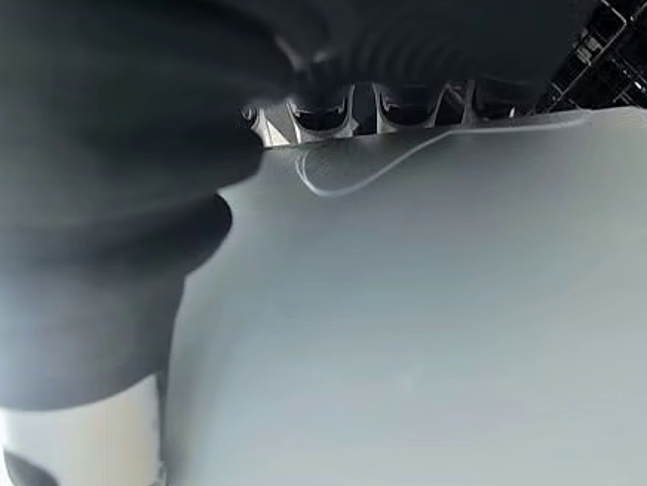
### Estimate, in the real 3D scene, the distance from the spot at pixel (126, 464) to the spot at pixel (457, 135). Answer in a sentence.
As the crow flies, the spot at pixel (126, 464) to the spot at pixel (457, 135) is 0.085 m.

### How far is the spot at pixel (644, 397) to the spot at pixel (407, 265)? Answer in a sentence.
The spot at pixel (644, 397) and the spot at pixel (407, 265) sit about 0.049 m from each other.

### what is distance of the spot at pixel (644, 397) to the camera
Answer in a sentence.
The z-distance from the camera to the spot at pixel (644, 397) is 0.079 m.

